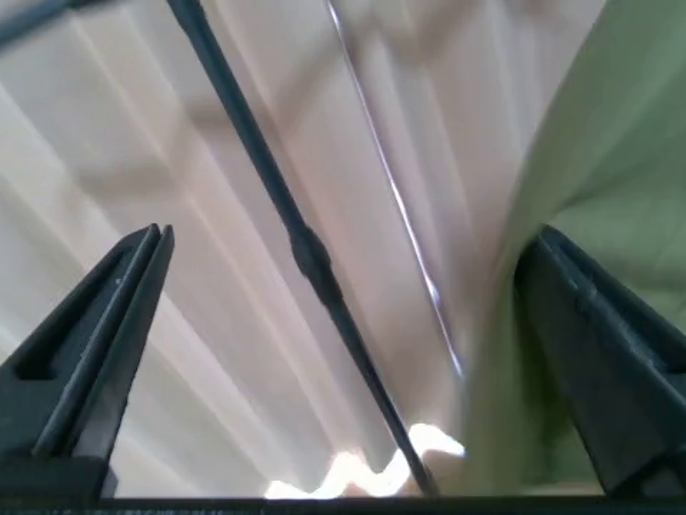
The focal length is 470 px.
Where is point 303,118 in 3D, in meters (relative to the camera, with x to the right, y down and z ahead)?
(-0.056, -0.193, 0.645)

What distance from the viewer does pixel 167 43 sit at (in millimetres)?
521

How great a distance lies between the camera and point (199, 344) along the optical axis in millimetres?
753

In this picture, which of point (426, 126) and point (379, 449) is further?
point (379, 449)

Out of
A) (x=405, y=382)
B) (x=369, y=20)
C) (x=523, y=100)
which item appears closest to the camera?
(x=369, y=20)

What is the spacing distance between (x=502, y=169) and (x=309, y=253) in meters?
0.51

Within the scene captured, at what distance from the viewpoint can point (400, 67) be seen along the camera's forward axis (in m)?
0.62

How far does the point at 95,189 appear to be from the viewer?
57.0cm

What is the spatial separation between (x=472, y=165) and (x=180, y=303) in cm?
51.4

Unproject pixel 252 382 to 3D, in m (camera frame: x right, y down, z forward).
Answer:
(-0.169, 0.230, 0.851)

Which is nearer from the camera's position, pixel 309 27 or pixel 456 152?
pixel 309 27

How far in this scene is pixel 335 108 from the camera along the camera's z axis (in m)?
0.63

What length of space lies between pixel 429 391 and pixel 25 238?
82.6 centimetres

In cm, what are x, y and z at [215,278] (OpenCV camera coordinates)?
(-20.4, 3.2, 72.5)

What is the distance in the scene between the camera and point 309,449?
1.04 meters

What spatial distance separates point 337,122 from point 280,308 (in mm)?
328

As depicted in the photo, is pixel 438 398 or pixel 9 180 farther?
pixel 438 398

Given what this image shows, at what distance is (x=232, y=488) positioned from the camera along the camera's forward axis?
1.07m

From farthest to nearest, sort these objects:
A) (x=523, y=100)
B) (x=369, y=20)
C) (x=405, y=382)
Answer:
(x=405, y=382), (x=523, y=100), (x=369, y=20)

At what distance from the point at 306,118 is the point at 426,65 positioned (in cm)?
17.6

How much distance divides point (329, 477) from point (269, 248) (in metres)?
0.71

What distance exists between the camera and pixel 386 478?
113.4 centimetres

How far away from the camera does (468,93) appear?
698 millimetres
